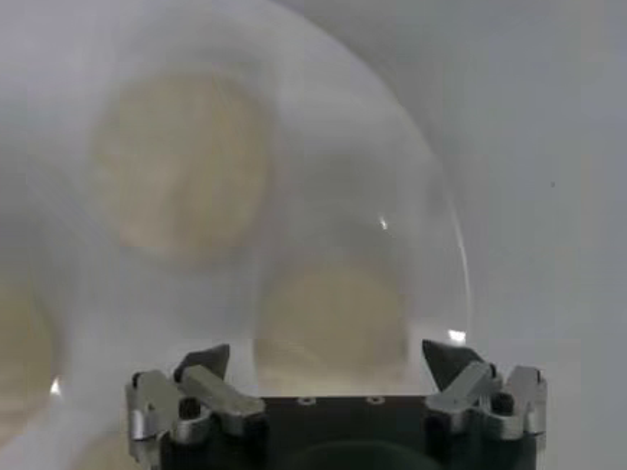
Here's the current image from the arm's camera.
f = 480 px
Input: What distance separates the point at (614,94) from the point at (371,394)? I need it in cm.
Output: 23.8
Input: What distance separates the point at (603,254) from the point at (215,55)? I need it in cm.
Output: 26.2
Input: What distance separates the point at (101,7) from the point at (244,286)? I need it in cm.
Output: 13.6
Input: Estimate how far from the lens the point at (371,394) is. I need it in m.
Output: 0.251
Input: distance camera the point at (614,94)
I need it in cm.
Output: 29.8
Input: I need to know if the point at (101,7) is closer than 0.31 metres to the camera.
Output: Yep
